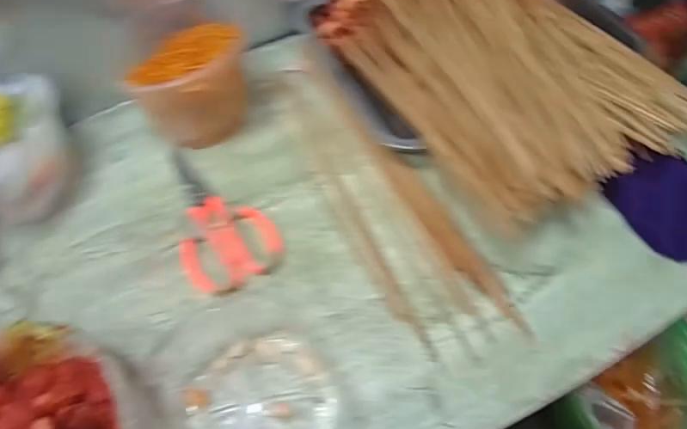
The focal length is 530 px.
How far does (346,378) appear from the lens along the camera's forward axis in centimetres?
43.4

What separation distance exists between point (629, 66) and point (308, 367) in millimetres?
485

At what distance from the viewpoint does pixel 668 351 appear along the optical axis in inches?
29.37

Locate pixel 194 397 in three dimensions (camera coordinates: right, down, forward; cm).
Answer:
(-13.0, 16.1, 43.2)

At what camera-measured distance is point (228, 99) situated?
0.560 m

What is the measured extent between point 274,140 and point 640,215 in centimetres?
40.4

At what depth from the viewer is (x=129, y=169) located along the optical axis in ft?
1.910

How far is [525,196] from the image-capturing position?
0.438 metres

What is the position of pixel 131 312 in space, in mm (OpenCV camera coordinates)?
(-214, 100, 499)

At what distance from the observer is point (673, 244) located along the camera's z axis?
1.524 feet

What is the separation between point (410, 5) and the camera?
22.55 inches

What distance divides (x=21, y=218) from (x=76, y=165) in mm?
95

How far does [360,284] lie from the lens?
0.485 metres

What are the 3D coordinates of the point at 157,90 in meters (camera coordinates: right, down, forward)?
(-0.195, -0.130, 0.522)

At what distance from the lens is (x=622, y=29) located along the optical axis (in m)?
0.602

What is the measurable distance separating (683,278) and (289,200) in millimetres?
416
